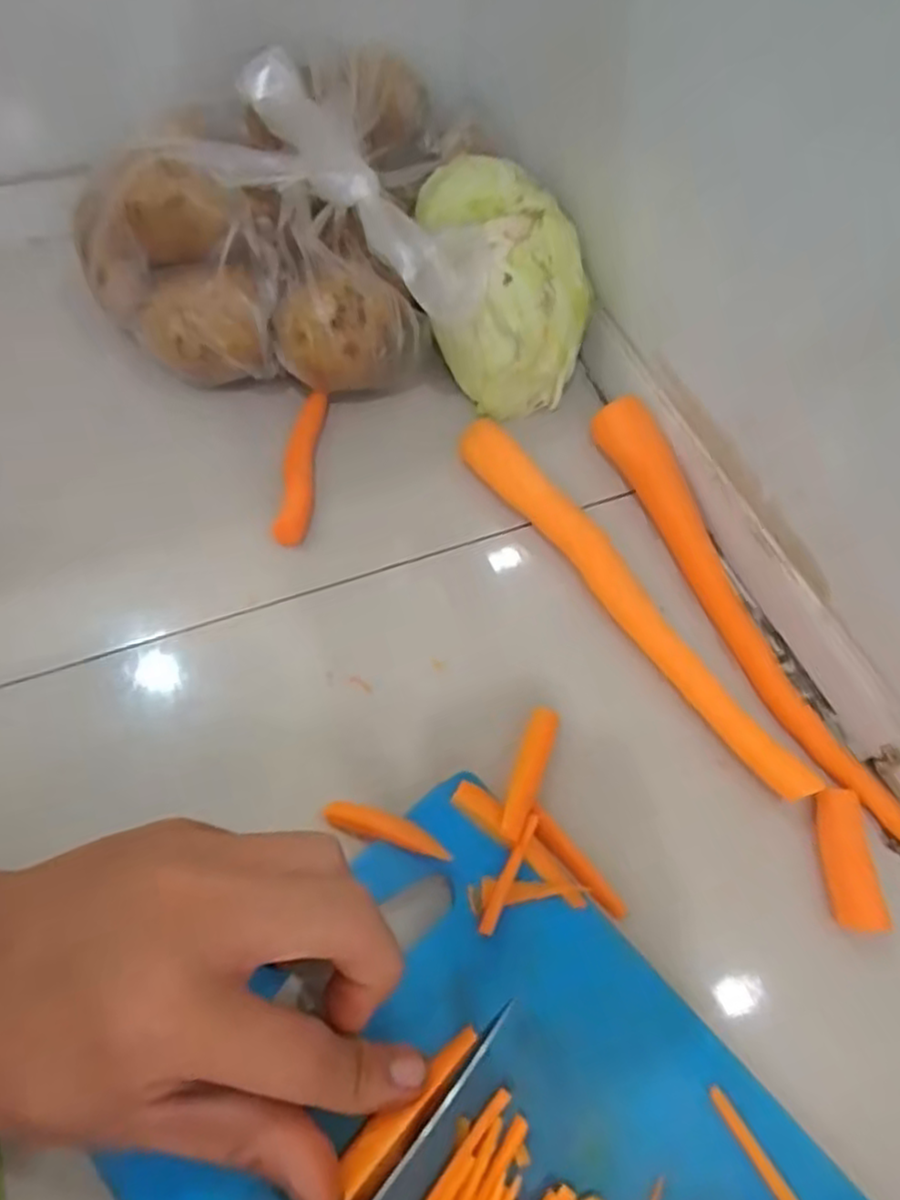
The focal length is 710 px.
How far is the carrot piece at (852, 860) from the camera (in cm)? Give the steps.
Opposite edges: (827, 787), (867, 933)
Real size ≈ 5.2 cm
Size in the image = √((867 - 827)² + (933 - 787)²) = 151 px
Distance = focal length · real size / size in the image = 710 · 5.2 / 151 = 24.5 cm
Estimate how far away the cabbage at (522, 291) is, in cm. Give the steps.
Opposite edges: (485, 154), (525, 416)
Real size ≈ 12.3 cm
Size in the image = √((525 - 485)² + (416 - 154)²) = 265 px
Distance = focal length · real size / size in the image = 710 · 12.3 / 265 = 33.0 cm
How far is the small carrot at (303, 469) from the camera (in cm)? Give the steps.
Opposite edges: (314, 391), (287, 547)
Real size ≈ 7.0 cm
Size in the image = √((314 - 287)² + (547 - 391)²) = 158 px
Distance = focal length · real size / size in the image = 710 · 7.0 / 158 = 31.5 cm
